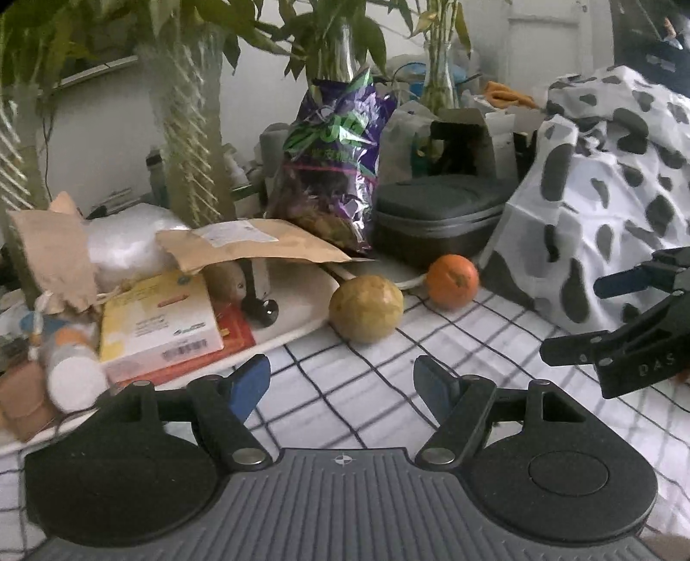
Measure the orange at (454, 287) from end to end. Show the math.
True size ≈ 5.2 cm
Endpoints: (440, 256), (463, 307)
Size in pixels = √((463 - 440)² + (307 - 256)²) = 56 px
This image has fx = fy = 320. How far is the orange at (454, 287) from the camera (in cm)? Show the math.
Distance = focal length × true size / size in pixels = 320 × 5.2 / 56 = 29.7 cm
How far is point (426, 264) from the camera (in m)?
0.321
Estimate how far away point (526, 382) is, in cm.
21.5
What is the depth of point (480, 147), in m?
0.432
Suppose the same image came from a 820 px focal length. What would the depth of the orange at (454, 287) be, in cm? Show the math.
Distance = focal length × true size / size in pixels = 820 × 5.2 / 56 = 76.1 cm
